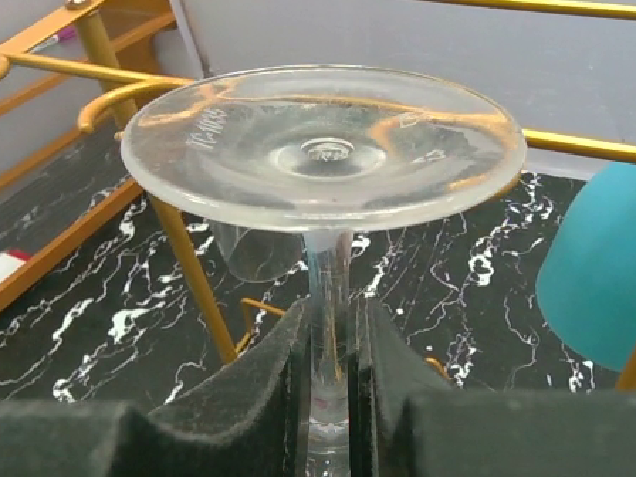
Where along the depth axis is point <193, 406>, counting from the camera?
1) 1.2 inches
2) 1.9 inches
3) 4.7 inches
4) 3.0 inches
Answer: 4) 3.0 inches
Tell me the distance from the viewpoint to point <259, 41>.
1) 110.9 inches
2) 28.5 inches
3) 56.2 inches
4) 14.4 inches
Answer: 2) 28.5 inches
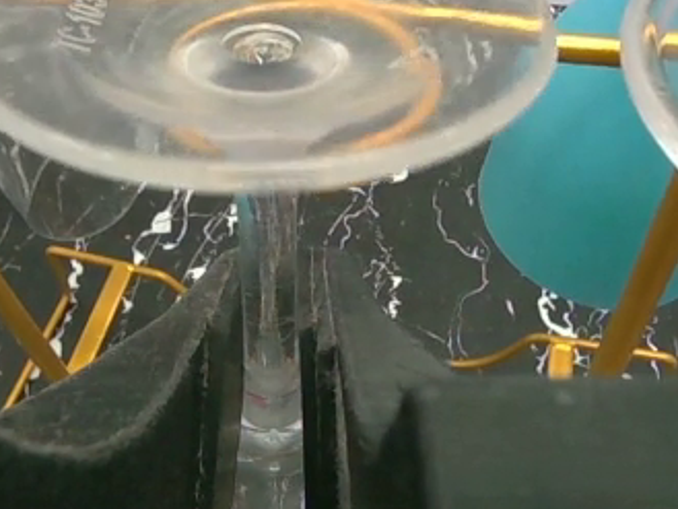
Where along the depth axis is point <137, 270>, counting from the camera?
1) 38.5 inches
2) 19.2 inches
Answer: 2) 19.2 inches
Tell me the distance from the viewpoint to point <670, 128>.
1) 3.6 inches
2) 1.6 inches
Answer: 1) 3.6 inches
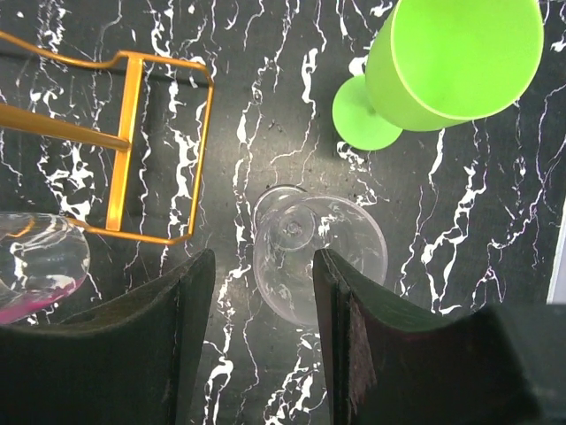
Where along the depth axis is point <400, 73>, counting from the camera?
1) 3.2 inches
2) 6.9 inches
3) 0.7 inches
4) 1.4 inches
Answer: 2) 6.9 inches
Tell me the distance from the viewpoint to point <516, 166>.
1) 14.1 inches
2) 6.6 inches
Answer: 1) 14.1 inches
